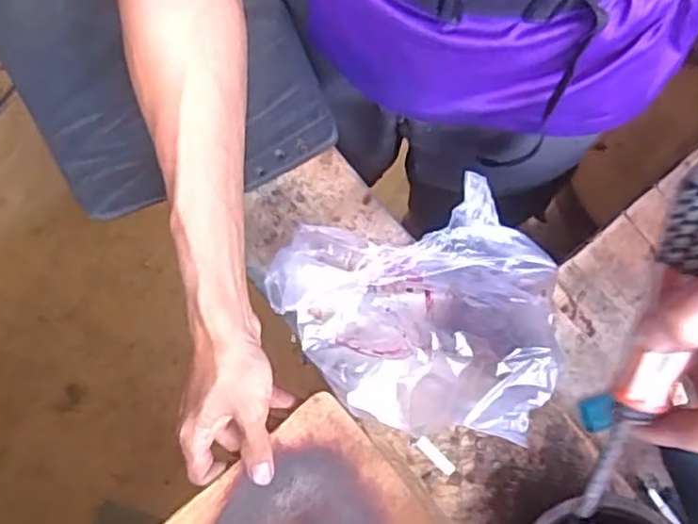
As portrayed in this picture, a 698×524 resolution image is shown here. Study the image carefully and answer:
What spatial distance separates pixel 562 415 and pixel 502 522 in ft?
0.302

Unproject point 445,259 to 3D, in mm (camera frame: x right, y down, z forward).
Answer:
(68, -2, 489)

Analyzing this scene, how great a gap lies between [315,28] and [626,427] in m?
0.426

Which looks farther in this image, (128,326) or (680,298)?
(128,326)

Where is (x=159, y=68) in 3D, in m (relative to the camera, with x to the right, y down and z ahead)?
(-0.117, -0.120, 0.419)

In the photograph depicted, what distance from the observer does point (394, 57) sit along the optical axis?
1.738 feet

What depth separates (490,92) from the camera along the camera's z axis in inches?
21.28

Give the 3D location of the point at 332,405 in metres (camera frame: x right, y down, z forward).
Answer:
(-0.012, 0.111, 0.527)

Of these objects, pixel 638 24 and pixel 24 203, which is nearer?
pixel 638 24

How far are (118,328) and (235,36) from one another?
1.053 m

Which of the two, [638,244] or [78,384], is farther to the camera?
[78,384]

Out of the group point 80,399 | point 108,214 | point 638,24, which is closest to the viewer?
point 638,24

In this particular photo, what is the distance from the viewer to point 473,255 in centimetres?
49.1

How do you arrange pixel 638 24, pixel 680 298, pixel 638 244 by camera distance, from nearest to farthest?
1. pixel 680 298
2. pixel 638 24
3. pixel 638 244

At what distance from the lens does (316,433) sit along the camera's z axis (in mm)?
522

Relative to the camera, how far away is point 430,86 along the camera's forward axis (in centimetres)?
54.4

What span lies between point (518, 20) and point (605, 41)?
7.1 cm

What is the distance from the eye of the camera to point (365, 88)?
1.972ft

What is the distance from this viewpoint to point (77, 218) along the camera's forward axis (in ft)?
4.593

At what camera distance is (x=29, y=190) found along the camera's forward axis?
1.392 metres

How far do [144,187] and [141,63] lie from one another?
134 millimetres

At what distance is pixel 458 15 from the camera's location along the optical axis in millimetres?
450

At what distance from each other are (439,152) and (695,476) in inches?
14.50
